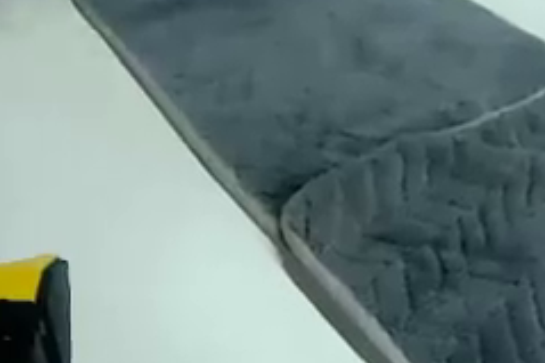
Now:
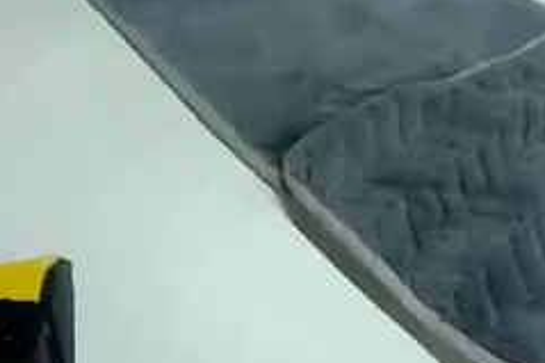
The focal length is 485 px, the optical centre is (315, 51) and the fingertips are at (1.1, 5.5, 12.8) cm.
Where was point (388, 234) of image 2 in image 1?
[384, 293]
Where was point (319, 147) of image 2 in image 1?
[318, 197]
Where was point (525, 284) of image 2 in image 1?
[517, 349]
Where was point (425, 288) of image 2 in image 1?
[417, 351]
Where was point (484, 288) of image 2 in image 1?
[477, 353]
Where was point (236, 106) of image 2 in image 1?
[236, 148]
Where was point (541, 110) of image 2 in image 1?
out of view
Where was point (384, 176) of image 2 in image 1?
[382, 234]
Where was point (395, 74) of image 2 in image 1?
[401, 121]
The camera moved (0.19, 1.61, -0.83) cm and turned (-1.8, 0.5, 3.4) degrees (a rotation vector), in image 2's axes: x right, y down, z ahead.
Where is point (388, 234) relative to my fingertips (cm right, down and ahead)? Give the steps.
Match in image 1: (384, 293)
Lens distortion: too large to triangulate
Depth ≈ 19.6 cm
Right of the camera ≈ 3.1 cm
Down from the camera ≈ 7.8 cm
From the fingertips = (right, down, depth) - fingertips = (3.1, 7.8, 19.6) - (1.1, 5.5, 12.8) = (2.0, 2.3, 6.8) cm
Between the fingers? no
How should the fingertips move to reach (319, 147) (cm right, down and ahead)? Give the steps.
Match in image 1: (318, 197)
Lens distortion: too large to triangulate
Depth ≈ 23.5 cm
Right of the camera = (x - centre x) × depth / focal length = (319 - 315) × 23.5 / 485 = 0.2 cm
Down from the camera = (y - centre y) × depth / focal length = (147 - 51) × 23.5 / 485 = 4.7 cm
From the fingertips = (right, down, depth) - fingertips = (0.2, 4.7, 23.5) - (1.1, 5.5, 12.8) = (-0.9, -0.8, 10.7) cm
Between the fingers? no
